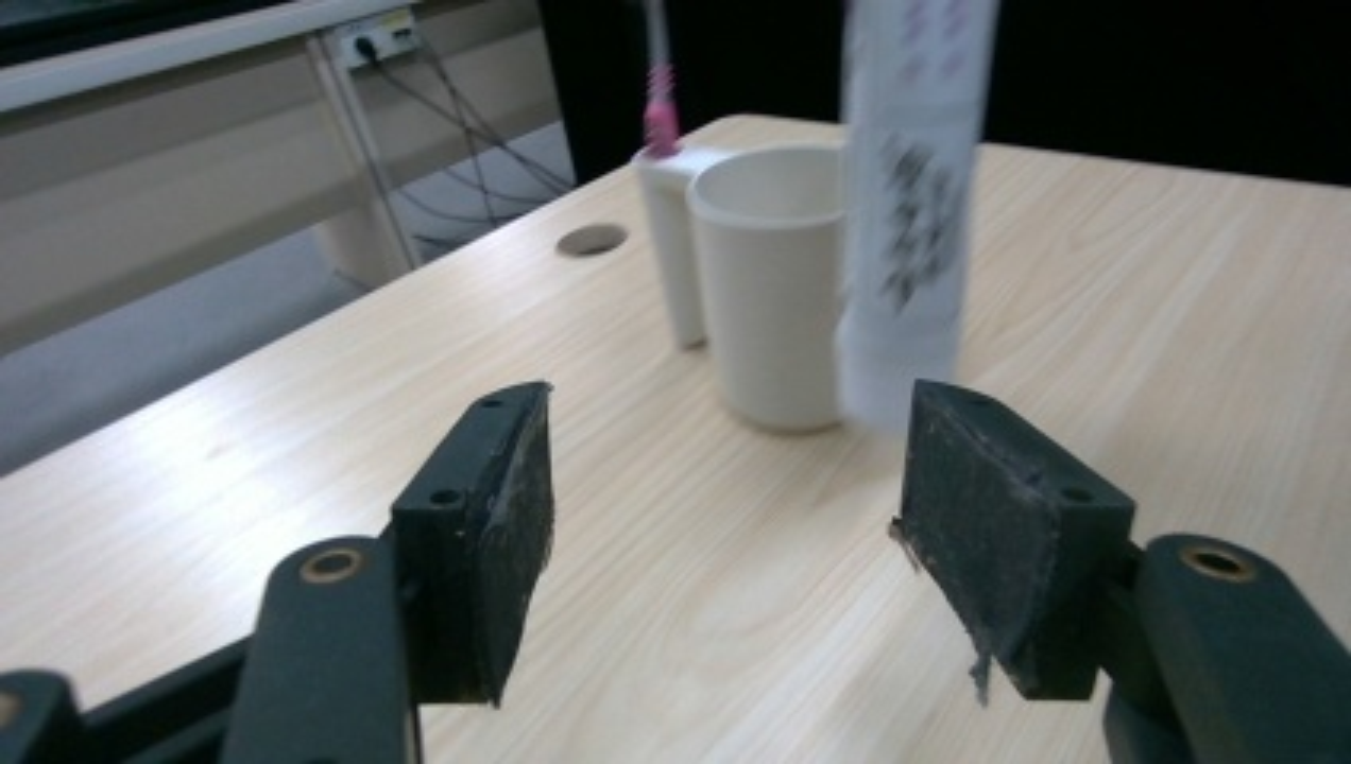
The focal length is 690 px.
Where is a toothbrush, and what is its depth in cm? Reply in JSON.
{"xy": [657, 116], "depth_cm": 28.8}
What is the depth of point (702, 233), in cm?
25.0
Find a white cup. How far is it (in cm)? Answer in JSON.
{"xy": [747, 240], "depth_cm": 23.5}
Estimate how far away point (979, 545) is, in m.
0.09
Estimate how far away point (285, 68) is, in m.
1.30
